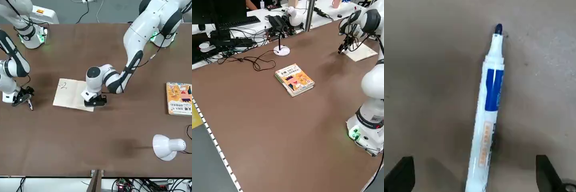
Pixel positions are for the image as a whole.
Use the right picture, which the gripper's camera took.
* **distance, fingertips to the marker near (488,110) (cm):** 4.1
